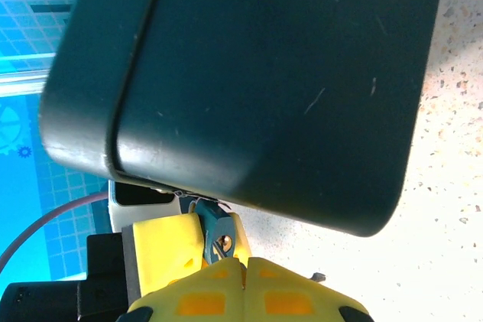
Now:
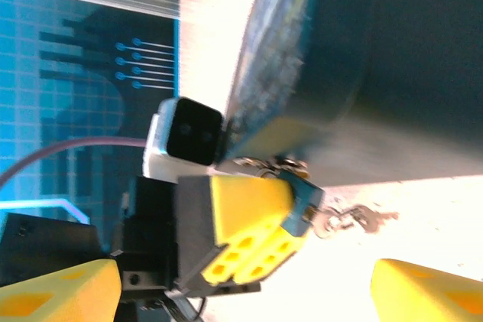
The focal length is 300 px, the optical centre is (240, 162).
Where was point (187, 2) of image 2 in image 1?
hidden
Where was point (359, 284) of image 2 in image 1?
[384, 275]
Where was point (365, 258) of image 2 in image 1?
[380, 243]
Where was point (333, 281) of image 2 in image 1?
[362, 278]
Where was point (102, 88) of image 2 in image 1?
hidden
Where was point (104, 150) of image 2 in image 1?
hidden
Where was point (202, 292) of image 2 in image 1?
moved
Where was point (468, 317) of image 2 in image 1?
on the gripper
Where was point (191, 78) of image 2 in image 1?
hidden
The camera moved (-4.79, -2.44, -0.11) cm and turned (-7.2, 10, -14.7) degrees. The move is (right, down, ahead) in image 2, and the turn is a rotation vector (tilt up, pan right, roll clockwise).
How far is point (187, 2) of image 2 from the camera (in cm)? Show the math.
Same point in image 1: hidden, so can't triangulate
Estimated depth ~ 66.1 cm
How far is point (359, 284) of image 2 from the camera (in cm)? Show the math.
Same point in image 1: (384, 275)
Lens distortion: small
Without the rotation = (384, 275) rotated by (7.2, -10, 14.7) degrees = (295, 252)
Parallax in x = 295 - 359 = -64 px
Pixels from centre = 295 - 240 = 55 px
Depth = (focal length * move right - pixels from centre * move ahead) / parallax = (300 * (-4.79) - 55 * (-0.11)) / (-64) = (-1437 - (-6.05)) / (-64) = -1430.95 / (-64) = 22.4 cm
